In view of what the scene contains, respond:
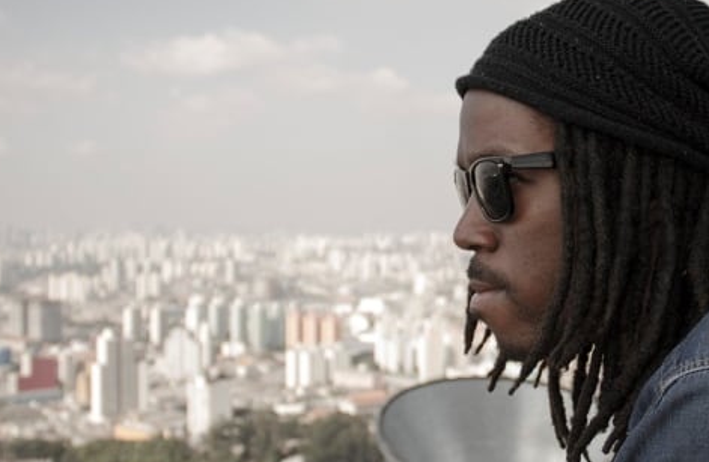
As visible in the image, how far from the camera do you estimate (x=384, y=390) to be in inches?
851

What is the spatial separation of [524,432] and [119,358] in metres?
16.6

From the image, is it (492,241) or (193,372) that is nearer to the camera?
(492,241)

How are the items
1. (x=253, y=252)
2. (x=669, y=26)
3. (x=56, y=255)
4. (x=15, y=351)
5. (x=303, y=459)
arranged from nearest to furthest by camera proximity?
(x=669, y=26) → (x=303, y=459) → (x=15, y=351) → (x=56, y=255) → (x=253, y=252)

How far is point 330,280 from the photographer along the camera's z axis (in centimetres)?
3544

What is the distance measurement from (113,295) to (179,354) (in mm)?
7007

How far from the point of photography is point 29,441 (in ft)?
50.1

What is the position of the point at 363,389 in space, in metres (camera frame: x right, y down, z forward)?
(0.22, 3.82, 22.64)

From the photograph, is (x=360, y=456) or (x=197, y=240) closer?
(x=360, y=456)

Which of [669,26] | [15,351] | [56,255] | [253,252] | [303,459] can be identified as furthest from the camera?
[253,252]

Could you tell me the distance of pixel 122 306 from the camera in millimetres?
27199

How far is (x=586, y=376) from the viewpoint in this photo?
88cm

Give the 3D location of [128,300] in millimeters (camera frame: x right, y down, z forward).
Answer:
(-6764, 2093, 28750)

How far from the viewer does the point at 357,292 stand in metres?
33.7

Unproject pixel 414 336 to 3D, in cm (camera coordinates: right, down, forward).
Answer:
(156, 272, 2418)

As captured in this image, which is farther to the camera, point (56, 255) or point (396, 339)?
point (56, 255)

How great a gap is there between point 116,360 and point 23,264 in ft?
28.5

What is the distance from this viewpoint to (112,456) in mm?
15503

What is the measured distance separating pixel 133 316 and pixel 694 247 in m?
25.0

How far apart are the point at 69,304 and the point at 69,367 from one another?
21.4 feet

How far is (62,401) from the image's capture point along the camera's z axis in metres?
18.9

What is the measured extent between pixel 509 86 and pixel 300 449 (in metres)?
17.4

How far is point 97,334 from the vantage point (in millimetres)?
23259
